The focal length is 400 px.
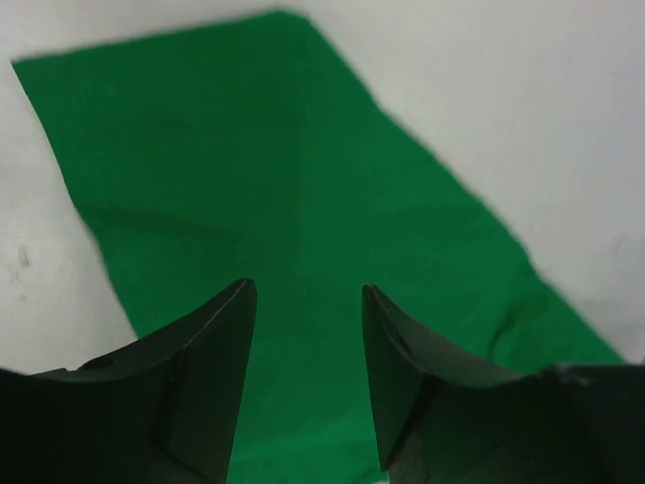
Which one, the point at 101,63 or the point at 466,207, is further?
the point at 466,207

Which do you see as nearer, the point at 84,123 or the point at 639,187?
the point at 84,123

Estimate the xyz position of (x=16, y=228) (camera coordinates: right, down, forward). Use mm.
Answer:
(-160, -10, 206)

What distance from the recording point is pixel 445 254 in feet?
1.115

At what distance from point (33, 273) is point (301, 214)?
0.522 ft

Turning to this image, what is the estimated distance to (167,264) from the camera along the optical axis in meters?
0.243

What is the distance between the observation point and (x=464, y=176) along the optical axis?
31.5cm

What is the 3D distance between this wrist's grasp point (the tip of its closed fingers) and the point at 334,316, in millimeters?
169

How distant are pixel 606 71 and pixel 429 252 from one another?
0.718 feet

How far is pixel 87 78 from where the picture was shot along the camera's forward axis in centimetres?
19.0

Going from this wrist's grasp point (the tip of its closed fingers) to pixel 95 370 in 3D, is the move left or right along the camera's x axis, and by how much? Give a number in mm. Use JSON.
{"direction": "left", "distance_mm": 34}

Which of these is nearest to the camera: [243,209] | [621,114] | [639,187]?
[243,209]

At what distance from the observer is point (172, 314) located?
0.849ft

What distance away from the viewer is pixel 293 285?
28.6 cm

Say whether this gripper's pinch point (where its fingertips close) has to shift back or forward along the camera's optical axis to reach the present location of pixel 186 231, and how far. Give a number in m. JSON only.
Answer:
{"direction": "forward", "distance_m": 0.091}

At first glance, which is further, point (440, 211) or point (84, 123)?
point (440, 211)

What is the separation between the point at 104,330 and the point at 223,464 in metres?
0.176

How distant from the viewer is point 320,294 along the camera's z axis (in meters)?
0.300

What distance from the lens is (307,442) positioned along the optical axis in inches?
14.13

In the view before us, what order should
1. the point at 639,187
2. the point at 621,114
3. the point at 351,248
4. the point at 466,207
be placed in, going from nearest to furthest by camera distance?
the point at 351,248, the point at 466,207, the point at 621,114, the point at 639,187

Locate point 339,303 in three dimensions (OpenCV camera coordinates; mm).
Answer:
(15, 44, 310)

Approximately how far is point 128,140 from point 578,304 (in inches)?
19.85

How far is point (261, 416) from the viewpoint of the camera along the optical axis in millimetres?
325

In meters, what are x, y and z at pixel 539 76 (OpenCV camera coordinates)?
(0.172, -0.134, 0.308)

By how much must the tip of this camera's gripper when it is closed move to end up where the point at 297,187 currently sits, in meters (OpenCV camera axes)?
(-0.010, -0.056, 0.108)

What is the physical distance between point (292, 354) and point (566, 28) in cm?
32.9

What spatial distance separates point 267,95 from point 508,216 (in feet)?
0.807
